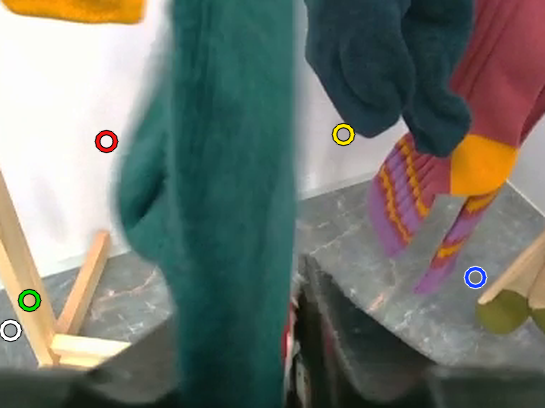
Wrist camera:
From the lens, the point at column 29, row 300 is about 397 millimetres away.
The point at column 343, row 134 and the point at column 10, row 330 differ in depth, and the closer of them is the point at column 10, row 330.
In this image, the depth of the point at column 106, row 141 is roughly 501 millimetres.
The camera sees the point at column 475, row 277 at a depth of 579 millimetres.
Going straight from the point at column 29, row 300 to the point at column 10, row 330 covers 127 millimetres.
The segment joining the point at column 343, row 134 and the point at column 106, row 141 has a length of 257 millimetres.
